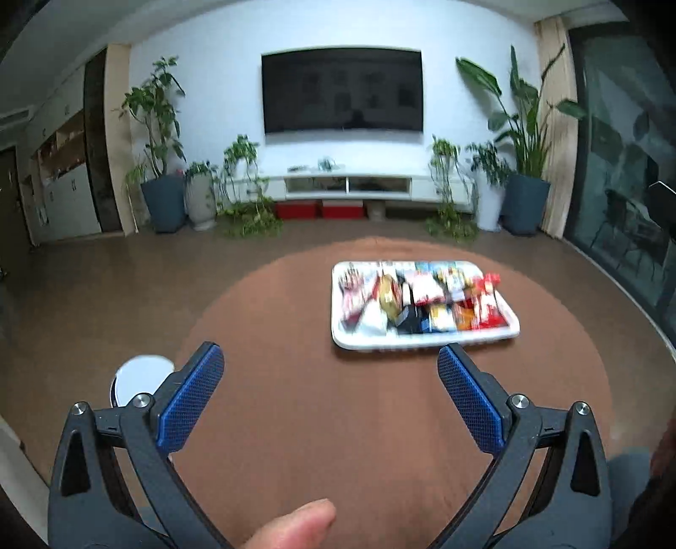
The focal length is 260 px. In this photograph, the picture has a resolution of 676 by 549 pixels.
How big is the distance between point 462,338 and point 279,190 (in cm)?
194.4

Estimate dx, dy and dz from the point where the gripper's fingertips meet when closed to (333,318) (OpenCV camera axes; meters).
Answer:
(0.006, 0.027, 0.208)

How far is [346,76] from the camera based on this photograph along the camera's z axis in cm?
168.5

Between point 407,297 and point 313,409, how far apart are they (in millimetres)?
196

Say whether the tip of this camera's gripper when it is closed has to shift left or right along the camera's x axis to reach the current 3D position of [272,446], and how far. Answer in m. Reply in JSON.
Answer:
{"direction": "left", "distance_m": 0.056}

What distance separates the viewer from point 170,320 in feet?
3.67

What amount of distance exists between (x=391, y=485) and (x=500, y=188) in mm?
2245

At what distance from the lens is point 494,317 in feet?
1.03

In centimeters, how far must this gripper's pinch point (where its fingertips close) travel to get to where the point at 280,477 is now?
16.8

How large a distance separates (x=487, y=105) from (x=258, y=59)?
205.3 cm

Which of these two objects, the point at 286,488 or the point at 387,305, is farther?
the point at 387,305

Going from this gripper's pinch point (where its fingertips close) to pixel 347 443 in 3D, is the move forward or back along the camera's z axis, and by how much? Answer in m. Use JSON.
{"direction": "forward", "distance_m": 0.084}

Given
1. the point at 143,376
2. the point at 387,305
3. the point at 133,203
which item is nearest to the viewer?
the point at 387,305

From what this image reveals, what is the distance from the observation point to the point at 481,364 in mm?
287

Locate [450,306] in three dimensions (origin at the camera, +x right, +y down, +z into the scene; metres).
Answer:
(0.175, 0.051, 0.348)

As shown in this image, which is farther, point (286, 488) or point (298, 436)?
point (298, 436)

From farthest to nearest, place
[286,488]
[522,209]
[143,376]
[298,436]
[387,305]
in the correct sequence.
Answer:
[522,209] > [143,376] > [387,305] > [298,436] > [286,488]

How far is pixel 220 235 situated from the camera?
2.03m

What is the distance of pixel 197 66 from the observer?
1.62 m

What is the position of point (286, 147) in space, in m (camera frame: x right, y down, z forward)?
(-0.363, -1.057, 2.026)

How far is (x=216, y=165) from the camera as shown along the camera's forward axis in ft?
6.71

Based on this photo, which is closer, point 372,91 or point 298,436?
point 298,436

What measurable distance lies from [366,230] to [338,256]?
1.44 metres

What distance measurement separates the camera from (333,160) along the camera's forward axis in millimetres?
2070

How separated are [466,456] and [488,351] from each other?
16.6cm

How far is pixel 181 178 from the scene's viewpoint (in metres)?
1.91

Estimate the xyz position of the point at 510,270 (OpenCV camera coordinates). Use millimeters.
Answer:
(414, -2, 492)
